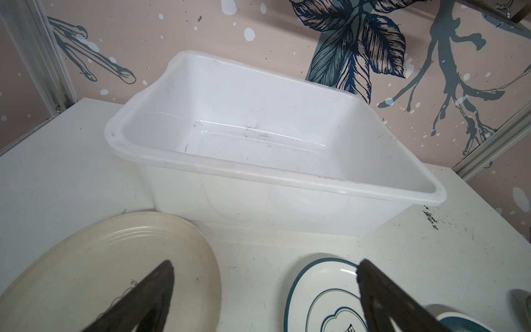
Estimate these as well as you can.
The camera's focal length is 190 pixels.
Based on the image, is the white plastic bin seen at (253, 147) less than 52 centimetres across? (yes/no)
yes
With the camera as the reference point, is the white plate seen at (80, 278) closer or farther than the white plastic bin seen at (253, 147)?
closer
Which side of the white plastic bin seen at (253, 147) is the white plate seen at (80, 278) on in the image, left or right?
left
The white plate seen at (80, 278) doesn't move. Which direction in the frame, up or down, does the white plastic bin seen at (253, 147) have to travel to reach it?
down
